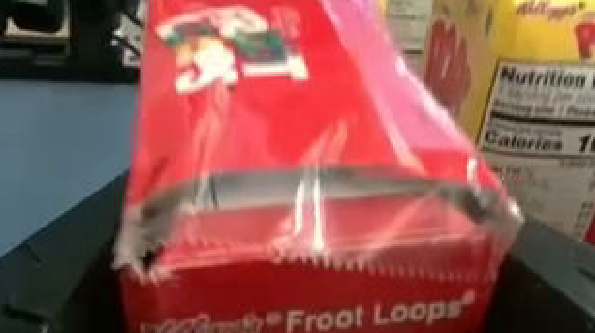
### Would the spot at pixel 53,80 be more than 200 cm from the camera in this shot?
No

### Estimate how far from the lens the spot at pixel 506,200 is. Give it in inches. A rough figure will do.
3 in

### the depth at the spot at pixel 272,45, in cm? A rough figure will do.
9 cm

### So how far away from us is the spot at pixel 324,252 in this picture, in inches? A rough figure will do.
3 in

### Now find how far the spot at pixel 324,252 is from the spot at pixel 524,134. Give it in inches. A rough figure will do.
4 in

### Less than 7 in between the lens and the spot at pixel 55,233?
Yes

